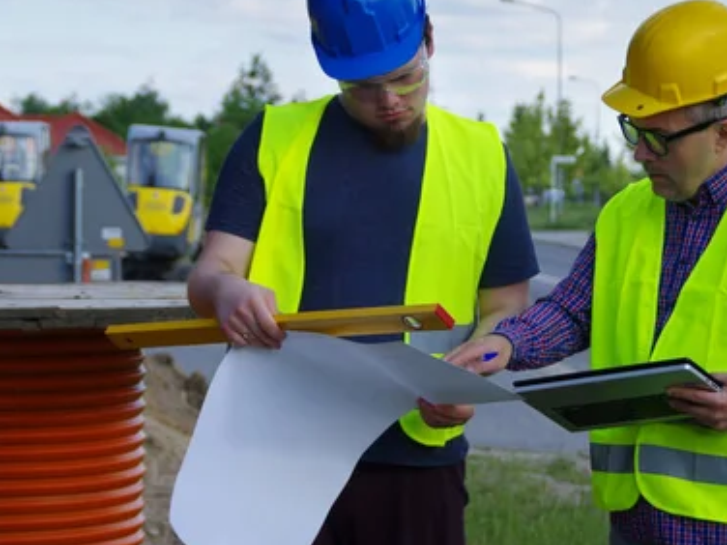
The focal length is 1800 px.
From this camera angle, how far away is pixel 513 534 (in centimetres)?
758

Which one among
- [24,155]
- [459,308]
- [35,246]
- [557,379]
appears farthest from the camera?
[24,155]

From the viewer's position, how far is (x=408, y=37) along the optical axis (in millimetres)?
3596

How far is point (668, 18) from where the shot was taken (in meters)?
3.59

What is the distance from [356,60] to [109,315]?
3.37 ft

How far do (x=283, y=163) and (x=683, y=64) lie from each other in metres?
0.86

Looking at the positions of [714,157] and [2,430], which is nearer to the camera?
[714,157]

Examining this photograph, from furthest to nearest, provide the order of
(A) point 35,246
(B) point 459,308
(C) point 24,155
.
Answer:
(C) point 24,155, (A) point 35,246, (B) point 459,308

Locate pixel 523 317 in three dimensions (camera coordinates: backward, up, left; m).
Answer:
(-3.74, -0.09, -0.33)

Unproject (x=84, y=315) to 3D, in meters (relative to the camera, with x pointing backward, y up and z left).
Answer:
(-4.21, -0.10, 0.65)

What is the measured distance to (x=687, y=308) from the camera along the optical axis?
136 inches

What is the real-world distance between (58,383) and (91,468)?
24cm

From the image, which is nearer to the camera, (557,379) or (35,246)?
(557,379)

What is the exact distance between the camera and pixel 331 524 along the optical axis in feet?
12.4

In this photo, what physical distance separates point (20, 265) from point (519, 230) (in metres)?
10.6

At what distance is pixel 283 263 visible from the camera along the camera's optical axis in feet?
12.3

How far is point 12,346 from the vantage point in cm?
450

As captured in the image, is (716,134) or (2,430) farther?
(2,430)

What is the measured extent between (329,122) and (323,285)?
351 millimetres

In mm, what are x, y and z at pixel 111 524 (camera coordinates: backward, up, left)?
(-4717, -655, 655)

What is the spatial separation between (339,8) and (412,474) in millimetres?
972

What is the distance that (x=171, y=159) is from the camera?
31404 mm

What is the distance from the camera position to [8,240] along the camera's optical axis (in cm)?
1555
